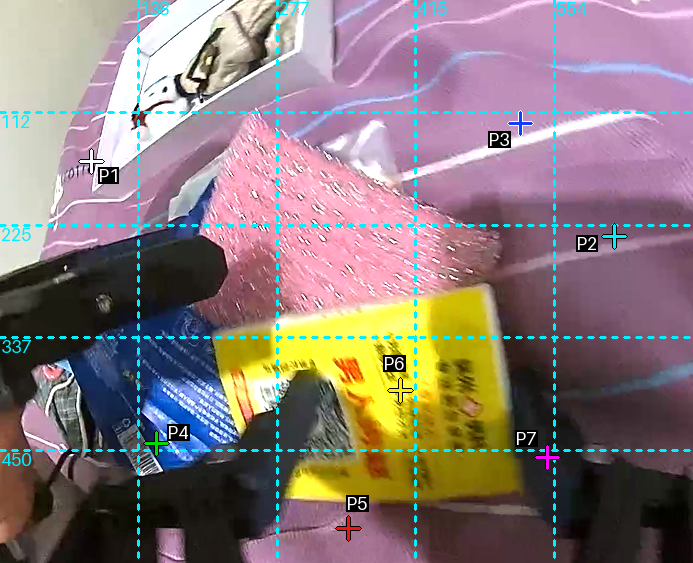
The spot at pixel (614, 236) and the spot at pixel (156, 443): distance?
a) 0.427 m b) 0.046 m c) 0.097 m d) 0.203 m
d) 0.203 m

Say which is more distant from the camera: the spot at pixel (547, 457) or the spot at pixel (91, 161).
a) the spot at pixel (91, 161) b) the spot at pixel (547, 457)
a) the spot at pixel (91, 161)

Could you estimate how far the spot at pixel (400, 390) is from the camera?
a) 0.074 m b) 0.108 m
b) 0.108 m

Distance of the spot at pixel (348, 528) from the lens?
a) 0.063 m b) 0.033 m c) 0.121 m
c) 0.121 m

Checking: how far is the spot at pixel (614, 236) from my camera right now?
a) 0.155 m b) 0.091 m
b) 0.091 m

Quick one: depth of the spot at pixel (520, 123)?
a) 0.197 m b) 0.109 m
b) 0.109 m

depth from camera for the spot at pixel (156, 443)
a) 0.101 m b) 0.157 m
b) 0.157 m

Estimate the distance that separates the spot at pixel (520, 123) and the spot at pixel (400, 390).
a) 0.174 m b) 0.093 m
b) 0.093 m

